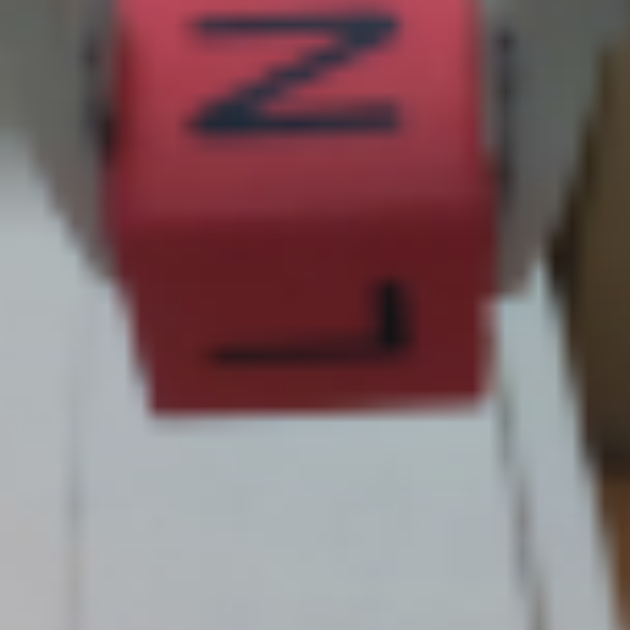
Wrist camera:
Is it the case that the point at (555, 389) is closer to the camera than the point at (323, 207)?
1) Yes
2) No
2
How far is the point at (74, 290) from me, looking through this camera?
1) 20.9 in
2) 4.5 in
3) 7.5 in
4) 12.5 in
4
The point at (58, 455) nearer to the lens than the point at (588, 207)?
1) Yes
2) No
1
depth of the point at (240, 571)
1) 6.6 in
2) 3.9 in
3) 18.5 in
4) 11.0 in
4
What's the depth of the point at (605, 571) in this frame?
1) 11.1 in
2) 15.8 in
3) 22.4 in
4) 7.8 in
1
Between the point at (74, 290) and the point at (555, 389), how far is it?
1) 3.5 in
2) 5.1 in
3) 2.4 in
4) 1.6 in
1
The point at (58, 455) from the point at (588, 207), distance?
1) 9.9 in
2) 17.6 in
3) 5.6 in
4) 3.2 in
3
